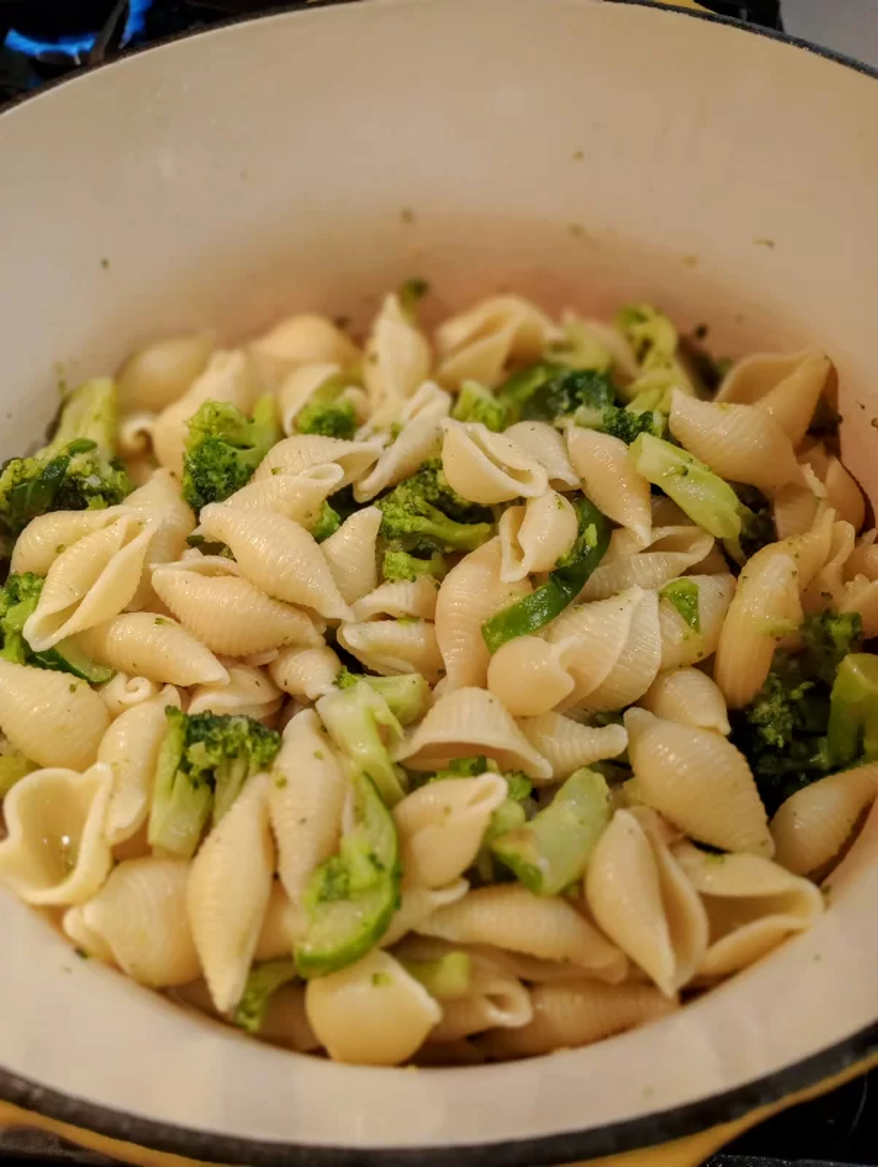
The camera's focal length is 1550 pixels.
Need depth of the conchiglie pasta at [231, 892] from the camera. 10.2 in.
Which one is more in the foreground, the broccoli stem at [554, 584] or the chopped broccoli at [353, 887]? The chopped broccoli.
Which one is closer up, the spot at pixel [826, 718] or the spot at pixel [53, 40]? The spot at pixel [826, 718].
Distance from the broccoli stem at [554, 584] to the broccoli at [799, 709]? 2.1 in.
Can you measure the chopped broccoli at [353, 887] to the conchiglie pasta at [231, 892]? 0.8 in.
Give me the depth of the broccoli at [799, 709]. 11.7 in.
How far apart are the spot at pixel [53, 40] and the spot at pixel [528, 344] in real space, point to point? 5.2 in.
